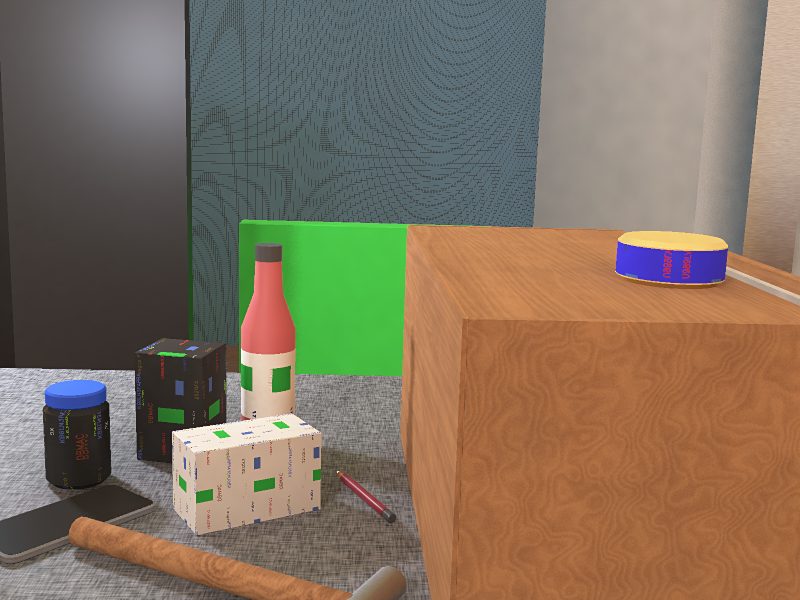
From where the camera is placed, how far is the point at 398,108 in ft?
13.766

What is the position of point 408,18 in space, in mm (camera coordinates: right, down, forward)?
(37, -1231, 4141)

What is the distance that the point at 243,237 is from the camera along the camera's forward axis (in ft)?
9.123

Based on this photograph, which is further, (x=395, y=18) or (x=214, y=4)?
(x=395, y=18)

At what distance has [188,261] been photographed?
2136 millimetres

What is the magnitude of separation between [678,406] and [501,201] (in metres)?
4.036

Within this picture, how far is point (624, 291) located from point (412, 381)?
1.035 ft

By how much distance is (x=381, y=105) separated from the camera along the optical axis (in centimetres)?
414.7

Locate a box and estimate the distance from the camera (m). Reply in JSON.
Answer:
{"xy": [177, 392], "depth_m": 1.000}

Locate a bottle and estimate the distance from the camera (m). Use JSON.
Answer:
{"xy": [267, 342], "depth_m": 1.026}

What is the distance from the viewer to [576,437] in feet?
2.008

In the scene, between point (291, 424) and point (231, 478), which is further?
point (291, 424)

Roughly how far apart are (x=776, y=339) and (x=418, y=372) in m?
0.371

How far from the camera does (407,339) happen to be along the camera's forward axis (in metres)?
1.044

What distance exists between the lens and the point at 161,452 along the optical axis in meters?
1.017

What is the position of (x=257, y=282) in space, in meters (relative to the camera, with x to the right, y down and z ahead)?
(-0.155, -0.019, 1.033)

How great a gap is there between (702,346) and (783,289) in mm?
309

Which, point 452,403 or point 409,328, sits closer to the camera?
point 452,403

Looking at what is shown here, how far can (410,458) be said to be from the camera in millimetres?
975
